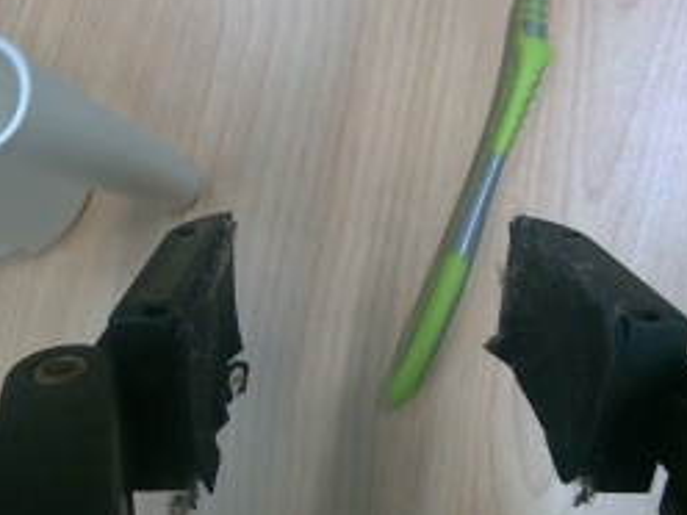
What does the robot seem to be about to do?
Probably pick something up with its open gripper
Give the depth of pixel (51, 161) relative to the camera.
12.0 cm
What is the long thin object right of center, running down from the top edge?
It looks like a green and gray toothbrush, with its head out of view.
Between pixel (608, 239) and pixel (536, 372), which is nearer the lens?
pixel (536, 372)
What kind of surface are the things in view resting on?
A light wood-grain surface
